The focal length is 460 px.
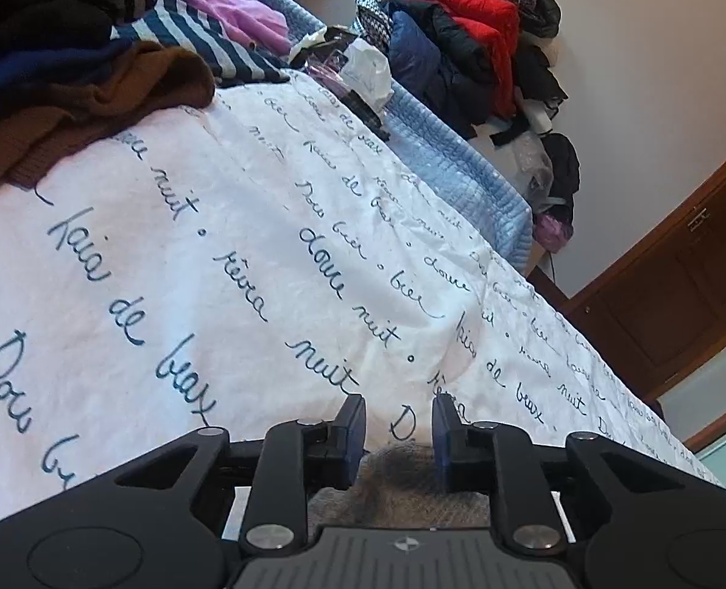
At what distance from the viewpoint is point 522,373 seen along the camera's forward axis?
1.227ft

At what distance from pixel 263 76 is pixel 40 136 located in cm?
30.2

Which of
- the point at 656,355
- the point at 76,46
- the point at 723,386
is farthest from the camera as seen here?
the point at 656,355

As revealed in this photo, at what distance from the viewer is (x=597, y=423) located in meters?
0.404

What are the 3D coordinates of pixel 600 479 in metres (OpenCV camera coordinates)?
(0.042, 0.034, 0.069)

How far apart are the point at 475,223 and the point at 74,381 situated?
24.38 inches

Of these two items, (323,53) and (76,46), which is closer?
(76,46)

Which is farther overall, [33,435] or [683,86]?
[683,86]

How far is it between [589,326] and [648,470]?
2.590m

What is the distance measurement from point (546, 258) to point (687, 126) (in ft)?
3.518

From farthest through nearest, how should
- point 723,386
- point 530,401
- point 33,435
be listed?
point 723,386 > point 530,401 > point 33,435

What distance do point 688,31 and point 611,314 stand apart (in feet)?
5.335

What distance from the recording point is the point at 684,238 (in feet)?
6.390

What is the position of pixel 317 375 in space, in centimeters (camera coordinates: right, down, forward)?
(-2.4, 4.2, 23.2)

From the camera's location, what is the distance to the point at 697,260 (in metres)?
1.965

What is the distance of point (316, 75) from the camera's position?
0.659 meters

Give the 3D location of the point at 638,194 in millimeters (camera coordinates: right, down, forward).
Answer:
(1412, -527, 2001)

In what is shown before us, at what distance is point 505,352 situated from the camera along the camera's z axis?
0.377 m

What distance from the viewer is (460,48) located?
4.390 feet

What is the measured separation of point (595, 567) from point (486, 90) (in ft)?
5.485

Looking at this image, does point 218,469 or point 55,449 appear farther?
point 55,449

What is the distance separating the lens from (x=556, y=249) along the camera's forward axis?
199.3cm

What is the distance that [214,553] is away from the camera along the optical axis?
0.055 m
